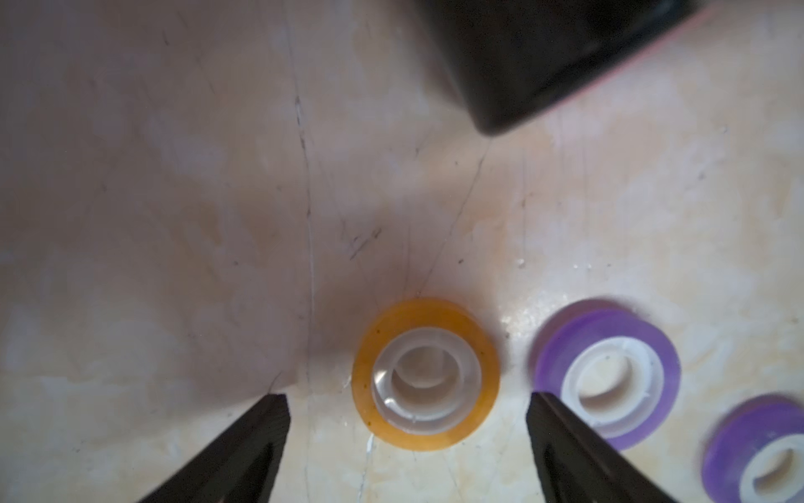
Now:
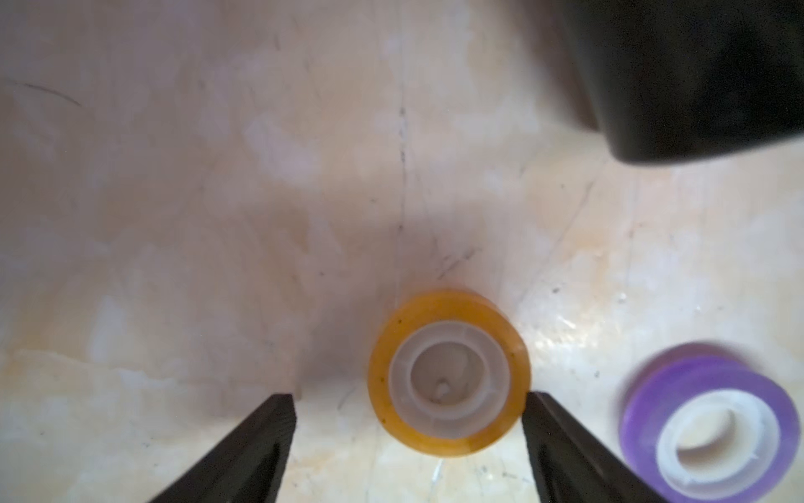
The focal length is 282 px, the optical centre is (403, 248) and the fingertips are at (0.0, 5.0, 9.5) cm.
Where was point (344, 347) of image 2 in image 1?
[266, 331]
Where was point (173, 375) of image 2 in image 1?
[95, 377]
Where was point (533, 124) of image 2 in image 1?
[423, 105]
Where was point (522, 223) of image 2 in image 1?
[422, 200]
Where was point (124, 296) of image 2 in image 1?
[33, 302]
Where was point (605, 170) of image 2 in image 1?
[493, 146]
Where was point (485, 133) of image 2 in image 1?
[379, 116]
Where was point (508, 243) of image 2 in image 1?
[412, 220]
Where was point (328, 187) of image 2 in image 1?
[233, 179]
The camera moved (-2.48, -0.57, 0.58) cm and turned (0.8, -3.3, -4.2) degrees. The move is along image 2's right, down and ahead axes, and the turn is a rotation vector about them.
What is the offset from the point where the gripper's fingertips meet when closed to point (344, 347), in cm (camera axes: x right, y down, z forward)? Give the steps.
Same point in image 1: (266, 331)
Lens distortion: small
Without the rotation = (266, 331) rotated by (-0.8, 3.3, 4.2) degrees = (279, 324)
Parallax in x = 279 - 344 = -65 px
Pixels from centre = 279 - 403 = -124 px
Depth = (focal length · move right - pixels from centre · move ahead) / parallax = (282 · (-2.48) - (-124) · 0.58) / (-65) = (-699.36 - (-71.92)) / (-65) = -627.44 / (-65) = 9.7 cm
Right of the camera ≈ -2.0 cm
Down from the camera ≈ 3.2 cm
Offset = (right, down, depth) - fingertips = (-2.0, 3.2, 9.7) - (0.0, 5.0, 9.5) = (-2.0, -1.8, 0.2) cm
If I closed now, would that point be between the fingertips? maybe
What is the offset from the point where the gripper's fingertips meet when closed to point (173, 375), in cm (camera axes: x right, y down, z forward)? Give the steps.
Same point in image 1: (95, 377)
Lens distortion: small
Without the rotation = (95, 377) rotated by (-0.8, 3.3, 4.2) degrees = (119, 353)
Parallax in x = 119 - 173 = -54 px
Pixels from centre = 119 - 403 = -284 px
Depth = (focal length · move right - pixels from centre · move ahead) / parallax = (282 · (-2.48) - (-284) · 0.58) / (-54) = (-699.36 - (-164.72)) / (-54) = -534.64 / (-54) = 9.9 cm
Right of the camera ≈ -8.1 cm
Down from the camera ≈ 4.2 cm
Offset = (right, down, depth) - fingertips = (-8.1, 4.2, 9.9) - (0.0, 5.0, 9.5) = (-8.1, -0.8, 0.4) cm
If I closed now, would that point be between the fingertips? no
